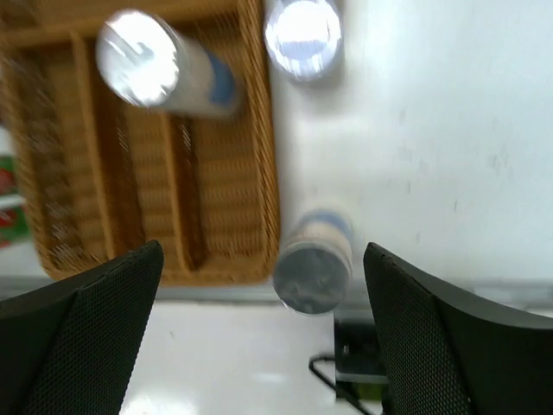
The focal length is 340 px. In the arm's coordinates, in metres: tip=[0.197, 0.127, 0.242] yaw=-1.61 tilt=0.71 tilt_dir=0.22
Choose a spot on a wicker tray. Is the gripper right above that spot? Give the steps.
Wicker tray: at (116, 175)
Spot straight below the gripper: (316, 184)
Offset right in the picture ≈ -0.225 m
Offset up in the picture ≈ 0.007 m
Picture right, in the arm's axes = (cos(yaw), sin(yaw)) = (cos(-1.61), sin(-1.61)) = (-0.039, -0.999)
Picture up, in the arm's axes = (-sin(yaw), cos(yaw)) = (0.999, -0.039)
Move = offset right × picture right + offset up × picture up = -0.225 × (-0.039, -0.999) + 0.007 × (0.999, -0.039) = (0.016, 0.225) m
Goal = tip + move = (0.197, 0.127) + (0.016, 0.225) = (0.213, 0.352) m
Length of the move = √(0.016² + 0.225²) = 0.226 m
Lined up (within 0.02 m)? 0.226 ≥ 0.02, so no
